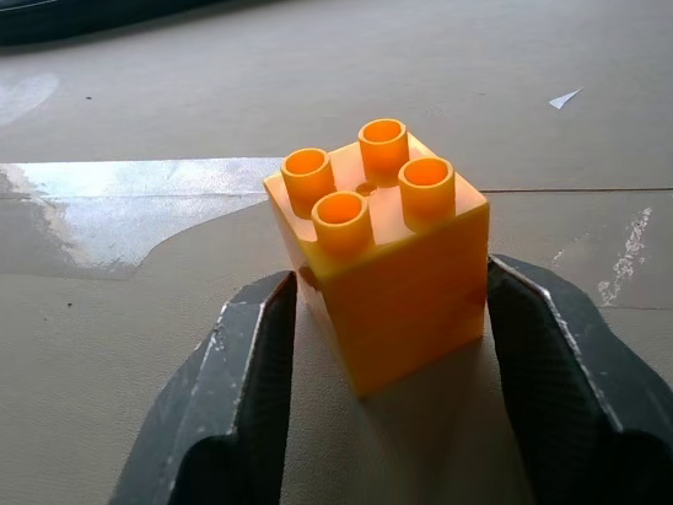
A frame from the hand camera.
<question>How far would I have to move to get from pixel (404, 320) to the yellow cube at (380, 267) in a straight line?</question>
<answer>1.6 cm</answer>
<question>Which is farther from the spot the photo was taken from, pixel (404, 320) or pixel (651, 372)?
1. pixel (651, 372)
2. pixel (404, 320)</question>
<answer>2</answer>
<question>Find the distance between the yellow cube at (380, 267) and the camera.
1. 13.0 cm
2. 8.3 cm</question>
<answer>2</answer>
